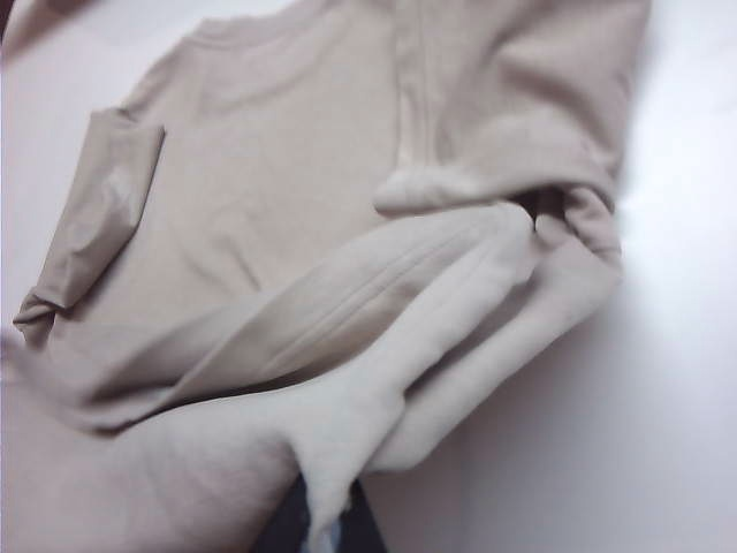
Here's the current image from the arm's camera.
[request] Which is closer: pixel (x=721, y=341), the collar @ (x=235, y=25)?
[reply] pixel (x=721, y=341)
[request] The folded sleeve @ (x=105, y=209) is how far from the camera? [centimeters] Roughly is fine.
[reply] 47 centimeters
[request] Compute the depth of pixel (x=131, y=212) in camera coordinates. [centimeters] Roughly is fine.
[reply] 46 centimeters
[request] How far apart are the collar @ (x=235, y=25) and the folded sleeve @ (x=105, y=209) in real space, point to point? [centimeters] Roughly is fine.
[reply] 20 centimeters
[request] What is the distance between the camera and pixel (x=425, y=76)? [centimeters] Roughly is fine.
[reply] 33 centimeters
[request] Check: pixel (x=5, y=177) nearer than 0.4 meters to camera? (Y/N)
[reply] N
